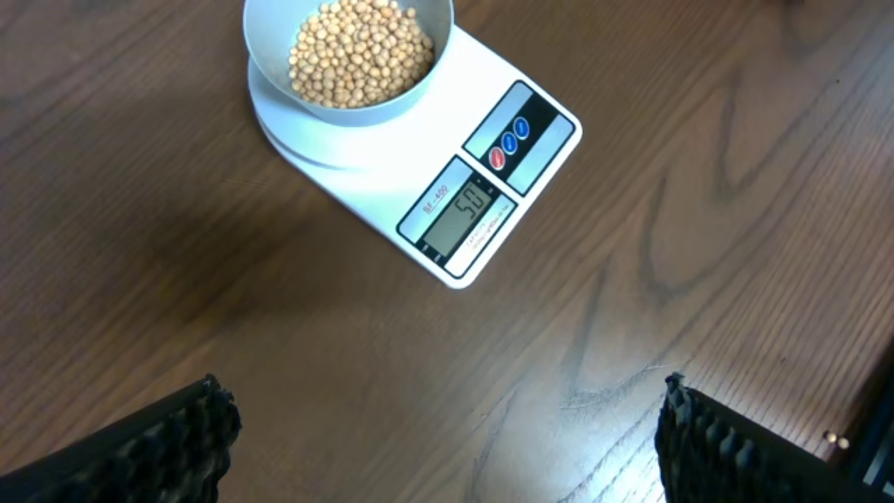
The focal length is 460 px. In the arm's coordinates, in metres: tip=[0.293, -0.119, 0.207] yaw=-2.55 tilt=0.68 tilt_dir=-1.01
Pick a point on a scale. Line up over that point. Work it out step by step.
Scale: pixel (439, 173)
Spot straight below the gripper: (440, 372)
Error right in the image ≈ -0.003 m
Error up in the image ≈ 0.131 m
Image right, in the arm's axes = (cos(yaw), sin(yaw)) = (cos(-2.55), sin(-2.55)) = (-0.830, -0.558)
Image up, in the arm's axes = (-sin(yaw), cos(yaw)) = (0.558, -0.830)
Move = error right * image right + error up * image up = -0.003 * (-0.830, -0.558) + 0.131 * (0.558, -0.830) = (0.076, -0.107) m
Target = tip + move = (0.293, -0.119) + (0.076, -0.107) = (0.369, -0.226) m
Length of the move = sqrt(0.076^2 + (-0.107)^2) = 0.131 m
Lined up before moving (within 0.02 m)? 0.131 >= 0.02, so no
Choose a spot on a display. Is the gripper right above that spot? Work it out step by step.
Display: pixel (470, 203)
Spot straight below the gripper: (440, 372)
Error right in the image ≈ 0.018 m
Error up in the image ≈ 0.112 m
Image right, in the arm's axes = (cos(yaw), sin(yaw)) = (cos(-2.55), sin(-2.55)) = (-0.830, -0.558)
Image up, in the arm's axes = (-sin(yaw), cos(yaw)) = (0.558, -0.830)
Move = error right * image right + error up * image up = 0.018 * (-0.830, -0.558) + 0.112 * (0.558, -0.830) = (0.048, -0.103) m
Target = tip + move = (0.293, -0.119) + (0.048, -0.103) = (0.341, -0.222) m
Length of the move = sqrt(0.048^2 + (-0.103)^2) = 0.114 m
Lined up (within 0.02 m)? 0.114 >= 0.02, so no
